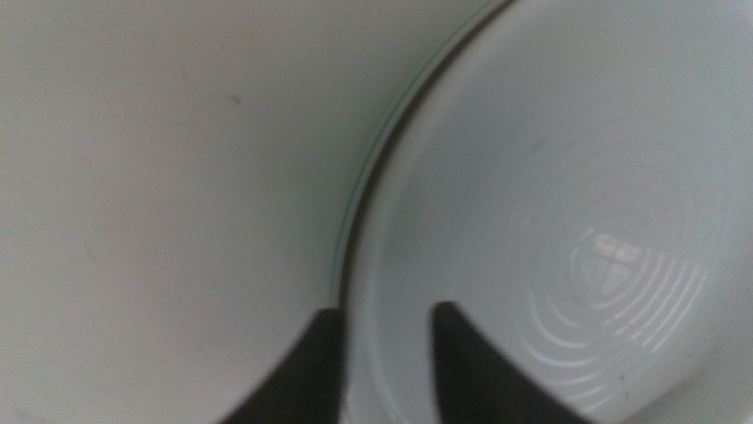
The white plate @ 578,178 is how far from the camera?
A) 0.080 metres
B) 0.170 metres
B
